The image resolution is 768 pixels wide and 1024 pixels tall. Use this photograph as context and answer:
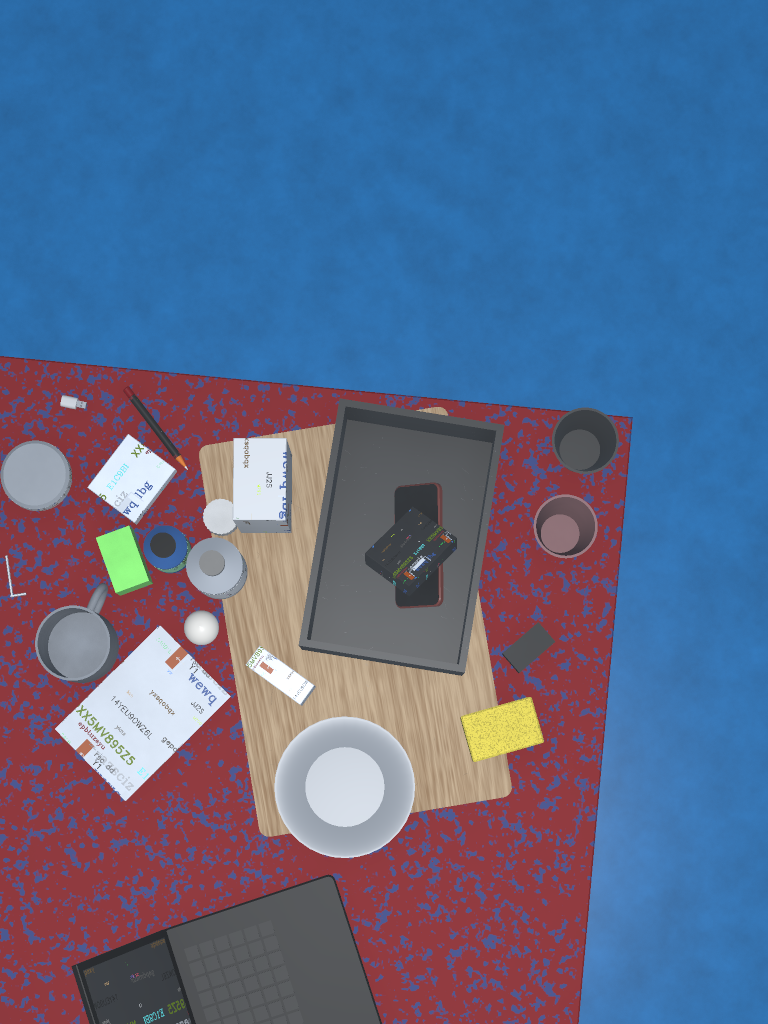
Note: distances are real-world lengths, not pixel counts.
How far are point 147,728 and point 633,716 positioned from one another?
45.64 inches

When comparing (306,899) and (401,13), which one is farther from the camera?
(401,13)

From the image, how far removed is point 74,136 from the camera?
4.080m

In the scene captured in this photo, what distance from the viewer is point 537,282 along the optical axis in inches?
159.62

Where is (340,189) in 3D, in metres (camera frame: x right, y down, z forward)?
(-0.071, -0.527, 4.070)

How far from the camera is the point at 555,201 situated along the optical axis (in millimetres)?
4067

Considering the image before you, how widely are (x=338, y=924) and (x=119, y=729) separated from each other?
0.358 m

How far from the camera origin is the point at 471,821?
3.053 m

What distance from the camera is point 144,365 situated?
159.17 inches

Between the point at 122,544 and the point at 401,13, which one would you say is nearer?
the point at 122,544

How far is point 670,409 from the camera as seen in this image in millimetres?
4033

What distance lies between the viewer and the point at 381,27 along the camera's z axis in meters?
4.096

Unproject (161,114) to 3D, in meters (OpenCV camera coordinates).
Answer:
(-0.365, -0.652, 4.083)

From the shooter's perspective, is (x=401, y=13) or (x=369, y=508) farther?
(x=401, y=13)

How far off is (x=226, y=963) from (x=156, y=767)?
25.3 centimetres

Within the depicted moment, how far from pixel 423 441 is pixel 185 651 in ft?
1.289

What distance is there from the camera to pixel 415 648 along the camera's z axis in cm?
307.0
